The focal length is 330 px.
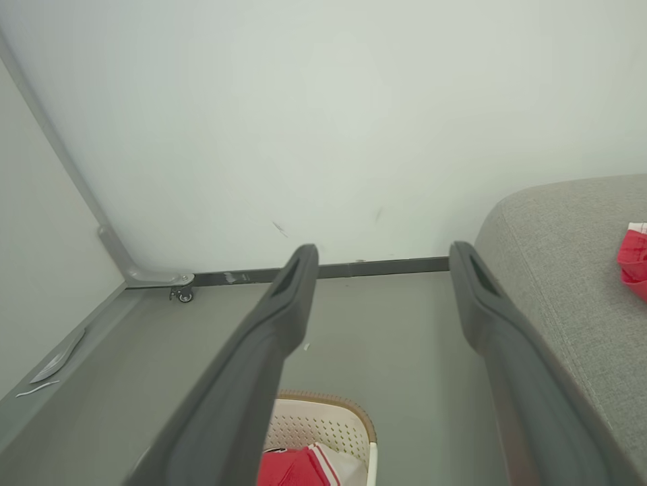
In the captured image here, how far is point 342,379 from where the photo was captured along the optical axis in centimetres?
65.4

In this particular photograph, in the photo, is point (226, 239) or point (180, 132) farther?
point (226, 239)

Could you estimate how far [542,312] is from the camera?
11.57 inches

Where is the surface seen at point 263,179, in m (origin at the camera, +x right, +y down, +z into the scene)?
(-0.136, -0.150, 0.801)

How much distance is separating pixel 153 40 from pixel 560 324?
0.821m

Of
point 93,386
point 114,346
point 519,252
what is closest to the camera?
point 519,252

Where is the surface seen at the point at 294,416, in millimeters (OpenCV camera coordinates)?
(-41, 255, 499)

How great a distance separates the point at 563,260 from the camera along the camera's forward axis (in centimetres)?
31.0

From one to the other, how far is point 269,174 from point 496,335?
2.496ft

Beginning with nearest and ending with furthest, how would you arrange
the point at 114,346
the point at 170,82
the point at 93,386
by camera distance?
the point at 170,82 < the point at 93,386 < the point at 114,346

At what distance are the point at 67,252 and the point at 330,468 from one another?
783mm

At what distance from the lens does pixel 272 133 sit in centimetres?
73.4

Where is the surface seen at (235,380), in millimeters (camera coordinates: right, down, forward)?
(-17, 26, 67)

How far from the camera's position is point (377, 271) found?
88.2cm

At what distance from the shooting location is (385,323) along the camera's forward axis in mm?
746

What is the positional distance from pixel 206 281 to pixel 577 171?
98.5 centimetres

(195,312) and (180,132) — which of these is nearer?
(180,132)

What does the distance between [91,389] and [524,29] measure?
113.5cm

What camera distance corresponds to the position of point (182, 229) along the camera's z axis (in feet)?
3.039

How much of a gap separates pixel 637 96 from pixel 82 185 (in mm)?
1233

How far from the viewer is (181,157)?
812 mm

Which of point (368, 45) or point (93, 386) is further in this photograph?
point (93, 386)

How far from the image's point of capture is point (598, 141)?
591 mm
